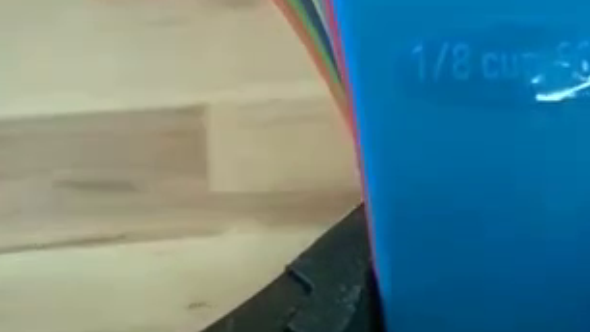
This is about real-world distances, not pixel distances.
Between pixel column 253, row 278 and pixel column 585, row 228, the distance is 6in.
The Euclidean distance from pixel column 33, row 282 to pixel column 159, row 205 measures 2in.
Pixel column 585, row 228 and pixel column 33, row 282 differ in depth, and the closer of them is pixel column 585, row 228.
